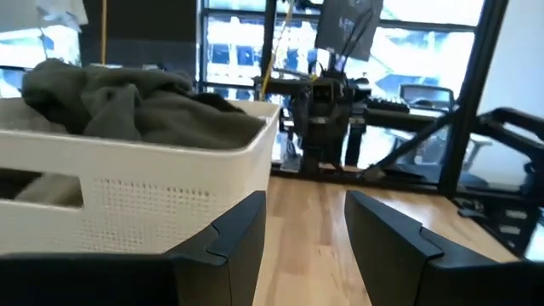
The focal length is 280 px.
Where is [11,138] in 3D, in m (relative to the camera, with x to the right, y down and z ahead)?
(-0.164, -0.011, 0.170)

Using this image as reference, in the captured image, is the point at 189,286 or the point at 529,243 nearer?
the point at 189,286

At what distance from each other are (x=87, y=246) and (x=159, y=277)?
20.5cm

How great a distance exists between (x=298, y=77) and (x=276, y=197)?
30.55 inches

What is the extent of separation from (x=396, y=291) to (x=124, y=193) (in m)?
0.170

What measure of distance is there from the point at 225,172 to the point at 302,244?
1.154ft

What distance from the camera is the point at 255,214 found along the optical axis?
0.081 meters

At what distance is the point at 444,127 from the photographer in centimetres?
72.4

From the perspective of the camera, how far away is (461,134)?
70.0cm

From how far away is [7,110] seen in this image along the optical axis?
30.7 cm

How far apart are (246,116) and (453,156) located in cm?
67.4

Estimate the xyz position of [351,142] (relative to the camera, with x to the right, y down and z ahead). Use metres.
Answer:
(0.359, -0.063, 1.281)

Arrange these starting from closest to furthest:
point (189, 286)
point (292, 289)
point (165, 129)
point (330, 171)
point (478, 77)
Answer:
point (189, 286)
point (165, 129)
point (292, 289)
point (478, 77)
point (330, 171)

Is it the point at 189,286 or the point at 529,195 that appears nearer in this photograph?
the point at 189,286

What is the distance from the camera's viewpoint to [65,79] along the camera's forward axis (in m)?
0.263

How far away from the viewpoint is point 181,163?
168mm

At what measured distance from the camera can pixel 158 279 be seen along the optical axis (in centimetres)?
3.5

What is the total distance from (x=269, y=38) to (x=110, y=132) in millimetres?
1083

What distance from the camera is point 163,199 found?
17.8cm

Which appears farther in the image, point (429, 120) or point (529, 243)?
point (429, 120)

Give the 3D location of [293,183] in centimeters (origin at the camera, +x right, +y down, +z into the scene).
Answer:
(5.3, 7.5, 76.5)

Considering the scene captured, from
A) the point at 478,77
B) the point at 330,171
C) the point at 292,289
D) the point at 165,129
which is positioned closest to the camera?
the point at 165,129

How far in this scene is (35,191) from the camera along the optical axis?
0.717 ft
